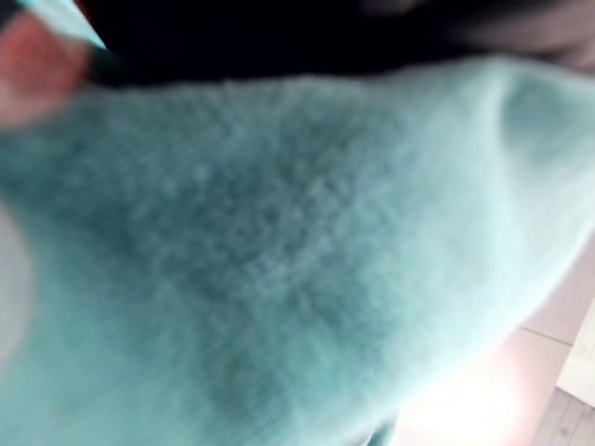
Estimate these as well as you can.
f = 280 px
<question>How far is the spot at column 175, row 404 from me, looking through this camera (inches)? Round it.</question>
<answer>approximately 2 in</answer>
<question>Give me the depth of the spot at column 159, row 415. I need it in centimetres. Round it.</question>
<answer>approximately 6 cm</answer>
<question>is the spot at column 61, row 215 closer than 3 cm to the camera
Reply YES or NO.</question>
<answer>NO</answer>
